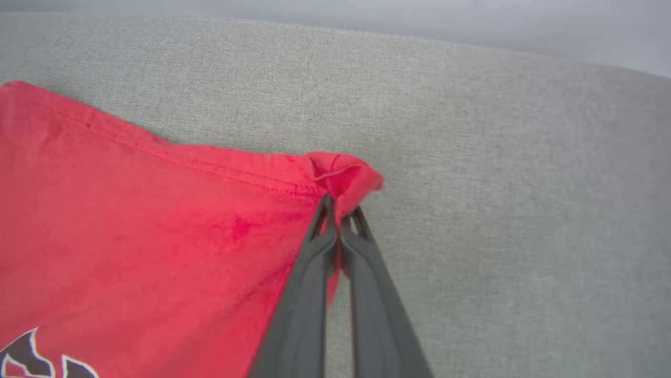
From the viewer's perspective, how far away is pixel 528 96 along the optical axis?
199mm

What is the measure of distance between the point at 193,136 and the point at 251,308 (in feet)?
0.418

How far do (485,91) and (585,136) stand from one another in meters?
0.086

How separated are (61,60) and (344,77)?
0.807 ft

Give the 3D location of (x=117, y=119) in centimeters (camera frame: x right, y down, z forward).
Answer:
(-16.7, -5.1, 19.2)

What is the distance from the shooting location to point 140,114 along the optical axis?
0.633ft

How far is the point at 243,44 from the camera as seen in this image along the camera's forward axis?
0.210 m

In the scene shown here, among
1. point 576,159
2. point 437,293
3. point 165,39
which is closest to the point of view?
point 437,293

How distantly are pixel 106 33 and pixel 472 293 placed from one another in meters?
0.362

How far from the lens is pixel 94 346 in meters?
0.152

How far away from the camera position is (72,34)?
21.7cm

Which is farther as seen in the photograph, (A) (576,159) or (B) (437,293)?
(A) (576,159)

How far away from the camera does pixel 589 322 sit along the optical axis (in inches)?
6.53

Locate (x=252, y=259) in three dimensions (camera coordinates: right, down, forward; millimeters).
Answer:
(-52, 47, 164)

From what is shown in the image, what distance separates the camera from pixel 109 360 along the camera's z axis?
14.9 centimetres

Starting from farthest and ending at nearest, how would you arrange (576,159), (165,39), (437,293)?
(165,39), (576,159), (437,293)

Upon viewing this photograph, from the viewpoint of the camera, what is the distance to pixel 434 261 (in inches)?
6.70

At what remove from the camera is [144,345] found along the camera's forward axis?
0.151m

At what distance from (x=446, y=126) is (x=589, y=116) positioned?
12.4 centimetres

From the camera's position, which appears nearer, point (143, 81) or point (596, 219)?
point (596, 219)

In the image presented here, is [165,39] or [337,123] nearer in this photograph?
[337,123]

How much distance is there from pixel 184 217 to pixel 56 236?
0.093m

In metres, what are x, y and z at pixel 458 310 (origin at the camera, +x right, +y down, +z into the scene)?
(0.082, 0.081, 0.165)
